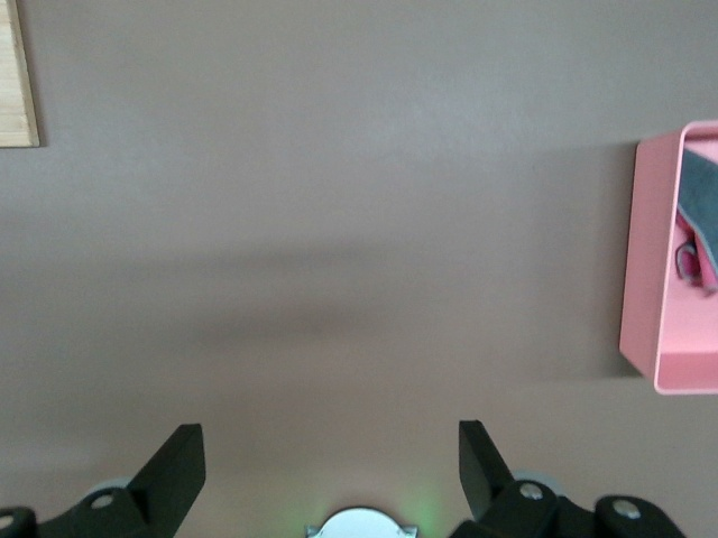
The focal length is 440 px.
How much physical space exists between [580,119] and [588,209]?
118 millimetres

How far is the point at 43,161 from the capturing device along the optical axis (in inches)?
23.81

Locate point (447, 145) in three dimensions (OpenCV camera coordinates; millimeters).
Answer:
(114, -168, 578)

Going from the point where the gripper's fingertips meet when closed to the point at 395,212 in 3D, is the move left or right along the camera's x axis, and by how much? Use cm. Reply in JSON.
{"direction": "right", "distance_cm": 5.7}

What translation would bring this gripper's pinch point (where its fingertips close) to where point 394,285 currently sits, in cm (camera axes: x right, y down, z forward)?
(5.7, -3.9, 45.8)

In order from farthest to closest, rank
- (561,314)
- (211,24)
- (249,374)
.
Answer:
(249,374) > (561,314) > (211,24)

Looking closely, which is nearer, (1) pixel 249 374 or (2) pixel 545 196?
(2) pixel 545 196

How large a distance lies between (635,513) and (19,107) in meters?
0.75

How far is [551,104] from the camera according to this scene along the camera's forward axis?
56.0 cm

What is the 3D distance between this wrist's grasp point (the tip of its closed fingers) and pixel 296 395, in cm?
52.5

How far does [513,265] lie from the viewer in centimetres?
60.7

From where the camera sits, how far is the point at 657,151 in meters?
0.52

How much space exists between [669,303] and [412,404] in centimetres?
39.1

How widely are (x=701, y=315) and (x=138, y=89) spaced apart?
0.84 m

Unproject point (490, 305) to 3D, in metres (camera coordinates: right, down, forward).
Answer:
(0.184, 0.050, 0.620)

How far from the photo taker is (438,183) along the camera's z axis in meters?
0.59

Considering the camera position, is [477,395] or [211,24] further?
[477,395]

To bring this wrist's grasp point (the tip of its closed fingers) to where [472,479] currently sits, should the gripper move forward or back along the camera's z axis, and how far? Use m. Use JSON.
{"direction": "back", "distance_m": 0.033}

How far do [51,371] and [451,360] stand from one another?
619 mm

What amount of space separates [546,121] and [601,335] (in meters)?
0.31

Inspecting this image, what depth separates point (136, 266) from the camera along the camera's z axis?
2.076 ft

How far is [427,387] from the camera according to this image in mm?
652

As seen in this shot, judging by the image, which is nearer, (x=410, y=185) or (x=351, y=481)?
(x=410, y=185)

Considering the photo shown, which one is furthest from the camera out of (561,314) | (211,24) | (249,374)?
(249,374)

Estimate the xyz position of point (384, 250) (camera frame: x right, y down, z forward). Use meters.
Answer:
(0.031, -0.028, 0.612)

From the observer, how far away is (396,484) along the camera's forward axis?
690mm

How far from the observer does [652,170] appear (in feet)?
1.74
